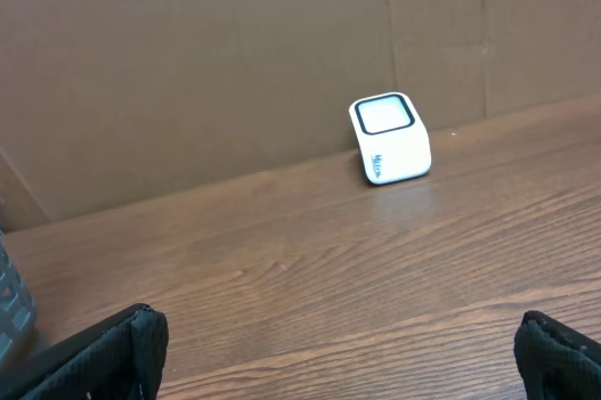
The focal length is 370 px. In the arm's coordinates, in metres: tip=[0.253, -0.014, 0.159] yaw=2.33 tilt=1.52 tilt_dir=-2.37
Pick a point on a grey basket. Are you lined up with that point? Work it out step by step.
Grey basket: at (2, 303)
Where the gripper would land if lowered vertically: below the image
Error right in the image ≈ -0.301 m
Error up in the image ≈ 0.152 m
Image right, in the arm's axes = (cos(yaw), sin(yaw)) = (cos(2.33), sin(2.33)) = (-0.688, 0.725)
Image up, in the arm's axes = (-sin(yaw), cos(yaw)) = (-0.725, -0.688)
Move = error right × image right + error up × image up = -0.301 × (-0.688, 0.725) + 0.152 × (-0.725, -0.688) = (0.097, -0.323) m
Target = tip + move = (0.253, -0.014) + (0.097, -0.323) = (0.350, -0.337) m
Length of the move = √(0.097² + (-0.323)²) = 0.337 m
Lined up (within 0.02 m)? 0.337 ≥ 0.02, so no
